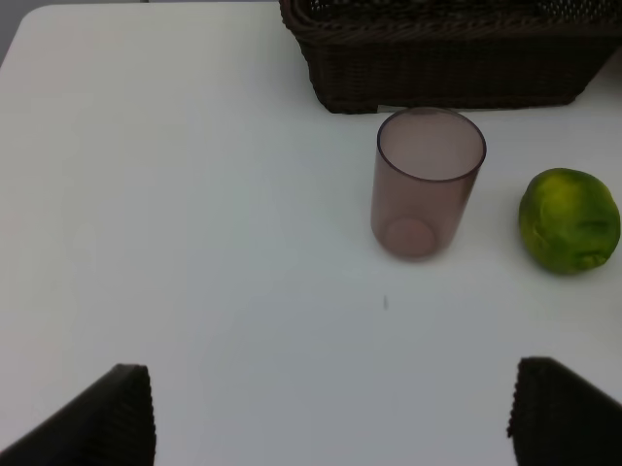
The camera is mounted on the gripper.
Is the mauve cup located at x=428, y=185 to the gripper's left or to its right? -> Right
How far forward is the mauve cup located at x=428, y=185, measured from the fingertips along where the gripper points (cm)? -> 23.8 centimetres
